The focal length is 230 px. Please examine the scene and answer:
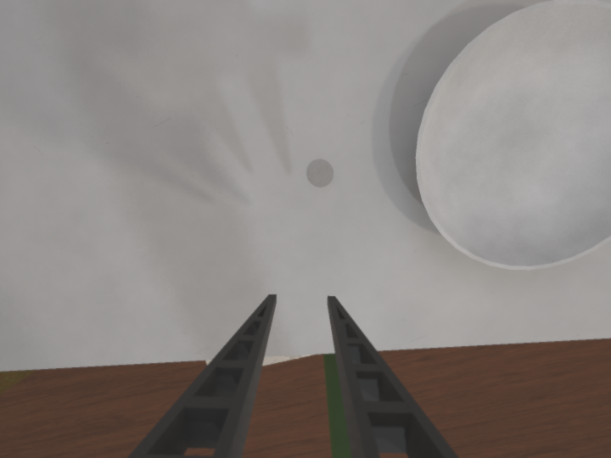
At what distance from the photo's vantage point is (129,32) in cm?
17.9

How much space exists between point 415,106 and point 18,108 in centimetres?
32.3

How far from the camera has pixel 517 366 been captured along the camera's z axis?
1.089 m

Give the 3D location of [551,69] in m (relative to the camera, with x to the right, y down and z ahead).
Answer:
(0.180, -0.116, 0.171)

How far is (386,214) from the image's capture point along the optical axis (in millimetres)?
204

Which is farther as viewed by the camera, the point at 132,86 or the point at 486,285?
the point at 486,285

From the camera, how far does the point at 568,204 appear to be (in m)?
0.188

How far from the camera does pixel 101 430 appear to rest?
1190 mm

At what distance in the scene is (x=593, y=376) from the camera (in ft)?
3.586

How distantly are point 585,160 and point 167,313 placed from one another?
38.1cm

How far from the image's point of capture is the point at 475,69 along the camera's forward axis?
0.165 meters

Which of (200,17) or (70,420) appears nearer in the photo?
(200,17)

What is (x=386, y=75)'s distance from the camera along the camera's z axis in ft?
0.600

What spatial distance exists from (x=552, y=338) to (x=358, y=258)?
206 millimetres

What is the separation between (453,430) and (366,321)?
147.6 cm

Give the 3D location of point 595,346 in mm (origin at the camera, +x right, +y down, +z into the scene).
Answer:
(1318, 535, 1063)

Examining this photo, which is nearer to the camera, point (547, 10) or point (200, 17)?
point (547, 10)
